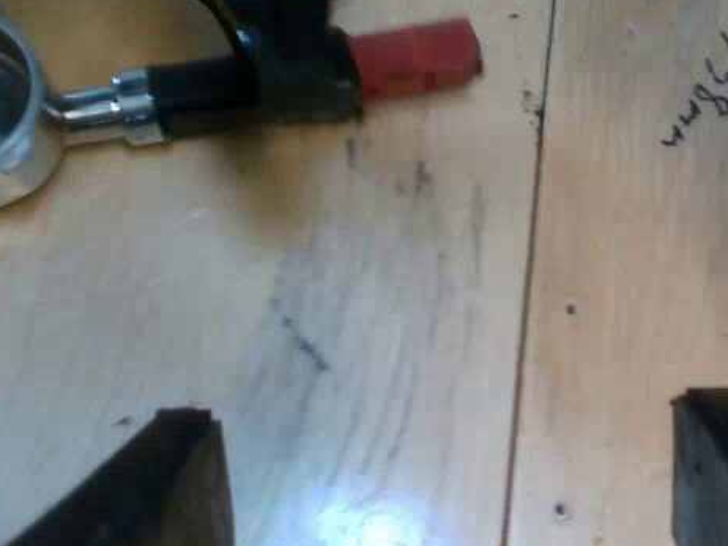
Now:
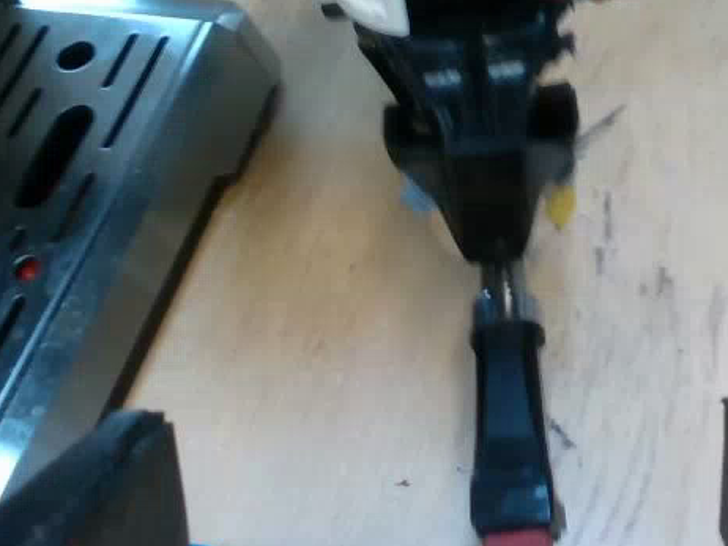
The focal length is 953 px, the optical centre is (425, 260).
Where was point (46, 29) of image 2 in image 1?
out of view
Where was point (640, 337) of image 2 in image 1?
[399, 242]
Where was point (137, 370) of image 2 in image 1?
out of view
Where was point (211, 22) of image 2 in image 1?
out of view
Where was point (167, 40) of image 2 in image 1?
out of view
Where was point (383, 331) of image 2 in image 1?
[90, 236]
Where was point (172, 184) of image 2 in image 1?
out of view
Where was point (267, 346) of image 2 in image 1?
out of view
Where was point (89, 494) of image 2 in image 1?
on the gripper
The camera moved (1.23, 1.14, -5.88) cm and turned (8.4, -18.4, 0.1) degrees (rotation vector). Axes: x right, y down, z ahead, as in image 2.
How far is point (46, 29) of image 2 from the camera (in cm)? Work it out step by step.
In image 1: out of view, so can't triangulate
Depth by eye ≈ 45.7 cm
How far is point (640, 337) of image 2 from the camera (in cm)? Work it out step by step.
In image 1: (399, 242)
Lens distortion: small
Without the rotation = (399, 242) rotated by (-8.4, 18.4, -0.1) degrees = (715, 386)
Parallax in x = 715 - 640 = 75 px
Pixels from centre = 715 - 425 = 290 px
Depth = (focal length × move right - pixels from centre × move ahead) / parallax = (953 × 1.23 - 290 × (-5.88)) / 75 = (1172.19 - (-1705.2)) / 75 = 2877.39 / 75 = 38.4 cm
